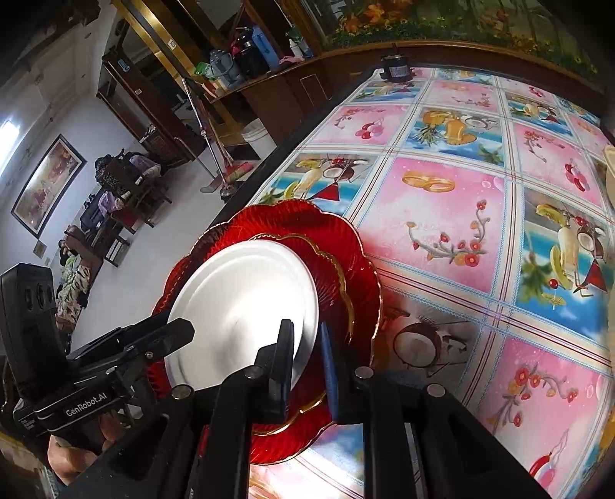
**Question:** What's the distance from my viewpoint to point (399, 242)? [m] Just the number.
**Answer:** 0.180

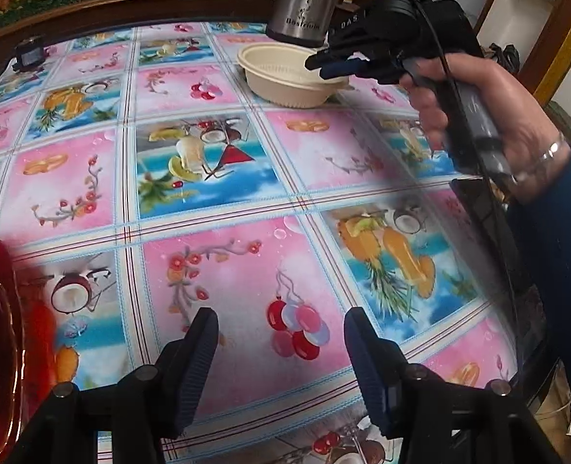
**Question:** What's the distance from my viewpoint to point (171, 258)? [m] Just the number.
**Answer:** 0.198

